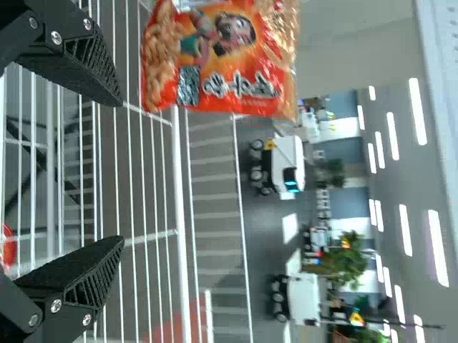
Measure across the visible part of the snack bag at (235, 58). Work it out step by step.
Actual size ≈ 20.3 cm
Opposite edges: (141, 57), (294, 60)
Size in pixels = √((294 − 141)² + (60 − 57)²) = 153 px
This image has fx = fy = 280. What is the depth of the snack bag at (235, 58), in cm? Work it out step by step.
Distance = focal length × actual size / size in pixels = 280 × 20.3 / 153 = 37.2 cm
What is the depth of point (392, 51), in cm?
153.3
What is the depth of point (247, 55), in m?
0.34
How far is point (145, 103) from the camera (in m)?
0.39
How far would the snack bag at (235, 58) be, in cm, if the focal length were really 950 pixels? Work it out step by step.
Distance = focal length × actual size / size in pixels = 950 × 20.3 / 153 = 126.0 cm
